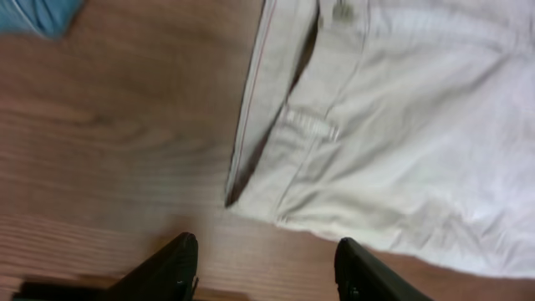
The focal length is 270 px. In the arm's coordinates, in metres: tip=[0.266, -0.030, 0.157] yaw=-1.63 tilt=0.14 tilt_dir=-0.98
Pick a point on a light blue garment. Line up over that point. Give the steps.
Light blue garment: pixel (42, 17)
Going straight down, the gripper lands at: (247, 122)
Gap right in the picture ~ -0.136 m
Gap up in the picture ~ 0.082 m
Picture right, in the arm's axes = (cos(yaw), sin(yaw)) = (cos(-1.63), sin(-1.63)) = (-0.059, -0.998)
Picture up, in the arm's axes = (-sin(yaw), cos(yaw)) = (0.998, -0.059)
Move = gap right * picture right + gap up * picture up = -0.136 * (-0.059, -0.998) + 0.082 * (0.998, -0.059) = (0.090, 0.131) m
Target = tip + move = (0.266, -0.030) + (0.090, 0.131) = (0.356, 0.101) m
Length of the move = sqrt(0.090**2 + 0.131**2) = 0.159 m
Lined up already (within 0.02 m)? 0.159 >= 0.02, so no
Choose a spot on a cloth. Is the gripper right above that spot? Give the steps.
Cloth: pixel (394, 167)
Going straight down, the gripper lands at: (247, 122)
Gap right in the picture ~ 0.138 m
Gap up in the picture ~ -0.040 m
Picture right, in the arm's axes = (cos(yaw), sin(yaw)) = (cos(-1.63), sin(-1.63)) = (-0.059, -0.998)
Picture up, in the arm's axes = (-sin(yaw), cos(yaw)) = (0.998, -0.059)
Move = gap right * picture right + gap up * picture up = 0.138 * (-0.059, -0.998) + (-0.040) * (0.998, -0.059) = (-0.048, -0.135) m
Target = tip + move = (0.266, -0.030) + (-0.048, -0.135) = (0.218, -0.165) m
Length of the move = sqrt((-0.048)**2 + (-0.135)**2) = 0.143 m
Lined up (within 0.02 m)? 0.143 >= 0.02, so no
